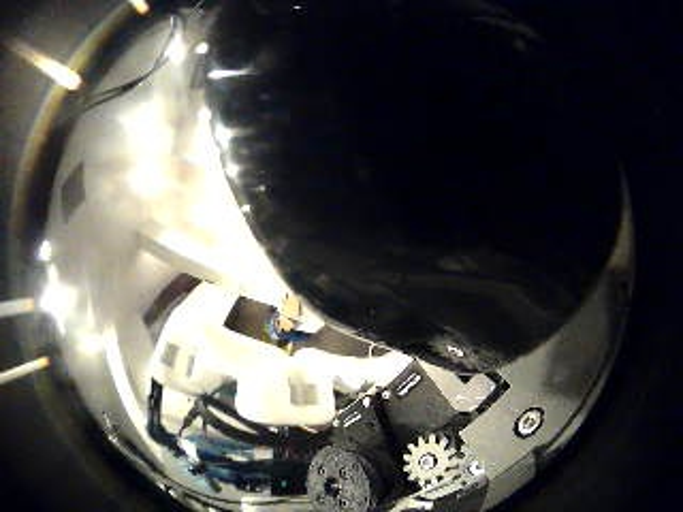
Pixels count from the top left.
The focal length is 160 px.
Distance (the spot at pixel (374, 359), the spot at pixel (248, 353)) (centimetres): 34
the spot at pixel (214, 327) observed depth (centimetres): 24
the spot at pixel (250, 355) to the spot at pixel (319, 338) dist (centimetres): 257
